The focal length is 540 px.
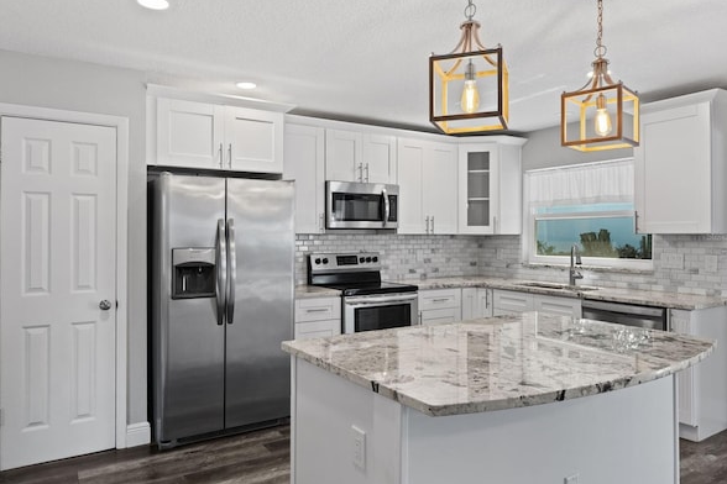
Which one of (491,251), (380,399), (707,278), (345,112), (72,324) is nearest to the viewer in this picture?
(380,399)

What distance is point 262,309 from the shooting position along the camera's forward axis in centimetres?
377

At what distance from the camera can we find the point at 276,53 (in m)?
3.25

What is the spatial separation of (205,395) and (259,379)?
1.23 ft

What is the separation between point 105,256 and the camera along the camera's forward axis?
3.42 meters

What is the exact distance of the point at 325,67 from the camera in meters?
3.53

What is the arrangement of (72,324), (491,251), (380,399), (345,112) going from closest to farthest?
1. (380,399)
2. (72,324)
3. (345,112)
4. (491,251)

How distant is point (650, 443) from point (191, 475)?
236 cm

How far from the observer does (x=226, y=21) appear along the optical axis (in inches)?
109

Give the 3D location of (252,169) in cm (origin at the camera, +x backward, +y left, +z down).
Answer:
(-404, 83, -54)

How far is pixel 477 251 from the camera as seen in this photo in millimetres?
6117

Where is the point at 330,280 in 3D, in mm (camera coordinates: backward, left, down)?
(-4957, 301, 355)

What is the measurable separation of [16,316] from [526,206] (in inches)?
179

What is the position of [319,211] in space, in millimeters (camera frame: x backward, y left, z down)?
(-4652, 378, -261)

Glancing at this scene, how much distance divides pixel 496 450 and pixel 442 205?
376 centimetres

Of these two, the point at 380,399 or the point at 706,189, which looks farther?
the point at 706,189

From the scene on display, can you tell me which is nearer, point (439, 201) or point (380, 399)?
point (380, 399)

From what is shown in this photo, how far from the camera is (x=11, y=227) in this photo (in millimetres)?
3144

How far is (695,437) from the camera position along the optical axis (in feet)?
12.1

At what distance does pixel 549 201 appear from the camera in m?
5.42

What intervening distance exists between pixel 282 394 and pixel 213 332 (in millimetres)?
701

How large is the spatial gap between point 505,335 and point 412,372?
81 cm

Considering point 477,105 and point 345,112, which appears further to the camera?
point 345,112
